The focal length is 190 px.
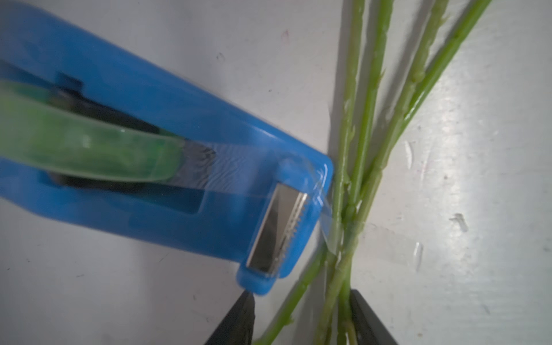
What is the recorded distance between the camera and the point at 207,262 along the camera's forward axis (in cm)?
10.9

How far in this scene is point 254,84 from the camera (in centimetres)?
9.2

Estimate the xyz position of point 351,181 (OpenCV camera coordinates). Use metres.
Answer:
(0.031, 0.002, 0.088)

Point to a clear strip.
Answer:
(327, 230)

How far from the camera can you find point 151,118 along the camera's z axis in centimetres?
7.7

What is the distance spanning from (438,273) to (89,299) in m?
0.21

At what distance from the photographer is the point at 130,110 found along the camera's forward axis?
75 millimetres

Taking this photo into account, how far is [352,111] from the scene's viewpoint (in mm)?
86

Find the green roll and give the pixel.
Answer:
(74, 143)

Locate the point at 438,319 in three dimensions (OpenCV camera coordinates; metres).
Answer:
(0.074, 0.063, 0.091)

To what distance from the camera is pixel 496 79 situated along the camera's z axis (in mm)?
76

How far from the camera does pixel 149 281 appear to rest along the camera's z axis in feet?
0.39

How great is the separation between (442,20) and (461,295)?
0.367ft

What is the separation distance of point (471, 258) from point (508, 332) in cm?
3.8

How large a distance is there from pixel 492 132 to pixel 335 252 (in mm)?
80

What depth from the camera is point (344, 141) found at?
0.282 ft

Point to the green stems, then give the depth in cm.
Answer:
[346,119], 8.6 cm
